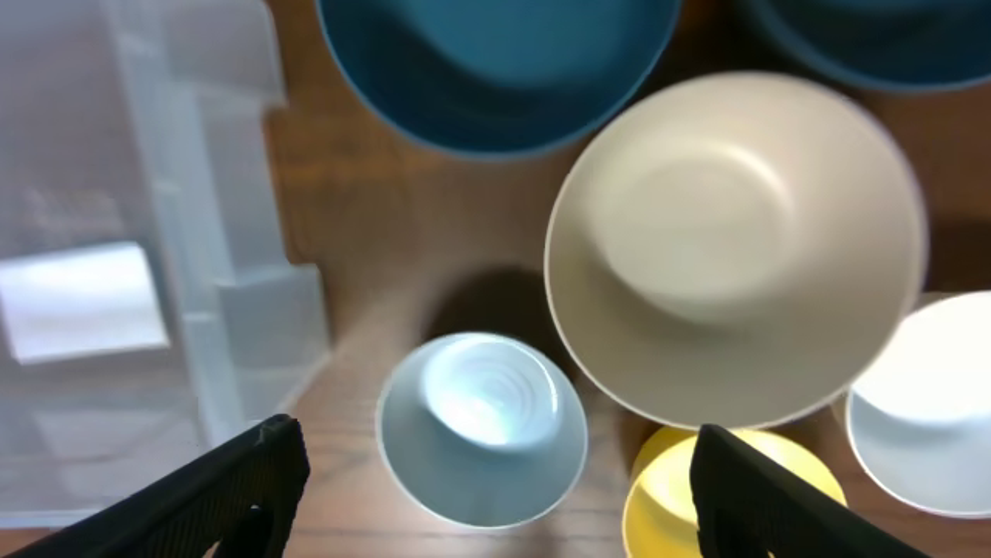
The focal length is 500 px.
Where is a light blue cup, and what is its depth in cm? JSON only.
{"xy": [480, 420], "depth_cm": 33.0}
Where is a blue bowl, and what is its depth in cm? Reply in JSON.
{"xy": [493, 76], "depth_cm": 28.6}
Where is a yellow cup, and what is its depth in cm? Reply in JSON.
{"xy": [658, 512], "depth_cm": 32.3}
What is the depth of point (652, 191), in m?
0.29
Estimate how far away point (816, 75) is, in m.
0.26
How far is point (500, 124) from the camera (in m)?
0.28
